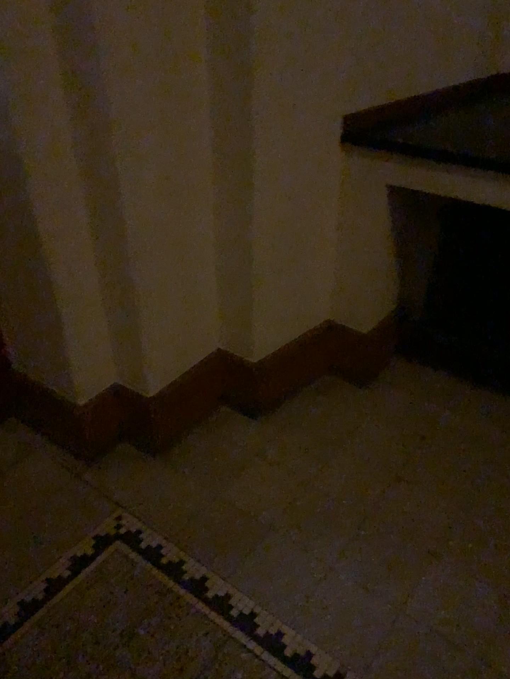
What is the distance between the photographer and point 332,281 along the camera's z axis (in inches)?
80.3

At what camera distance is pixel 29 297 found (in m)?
1.71

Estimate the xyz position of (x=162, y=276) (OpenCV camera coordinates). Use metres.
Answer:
(-0.27, -0.16, 1.62)

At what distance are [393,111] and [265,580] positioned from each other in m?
1.50

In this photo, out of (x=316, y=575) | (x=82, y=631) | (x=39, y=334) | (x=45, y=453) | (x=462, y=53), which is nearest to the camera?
(x=82, y=631)

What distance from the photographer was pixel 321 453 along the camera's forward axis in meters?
1.85

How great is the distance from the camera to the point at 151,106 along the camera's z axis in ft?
4.39

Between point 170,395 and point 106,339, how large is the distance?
11.3 inches

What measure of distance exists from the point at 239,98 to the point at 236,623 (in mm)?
1326

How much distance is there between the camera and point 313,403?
2.06 metres

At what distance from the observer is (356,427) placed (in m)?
1.95

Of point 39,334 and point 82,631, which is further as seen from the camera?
point 39,334

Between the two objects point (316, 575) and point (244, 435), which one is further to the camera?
point (244, 435)

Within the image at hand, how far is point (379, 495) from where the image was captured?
1.70 m

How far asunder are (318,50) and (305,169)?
325mm

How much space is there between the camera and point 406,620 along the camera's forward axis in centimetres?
138

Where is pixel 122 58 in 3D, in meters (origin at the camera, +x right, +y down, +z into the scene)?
(-0.29, -0.61, 1.25)

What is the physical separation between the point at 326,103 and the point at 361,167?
0.23m

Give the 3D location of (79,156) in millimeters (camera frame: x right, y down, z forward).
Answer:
(-441, -445, 1421)

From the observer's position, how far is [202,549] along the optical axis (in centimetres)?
155

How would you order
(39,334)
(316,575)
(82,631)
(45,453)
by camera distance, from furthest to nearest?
1. (45,453)
2. (39,334)
3. (316,575)
4. (82,631)

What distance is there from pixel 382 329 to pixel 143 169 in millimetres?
1111
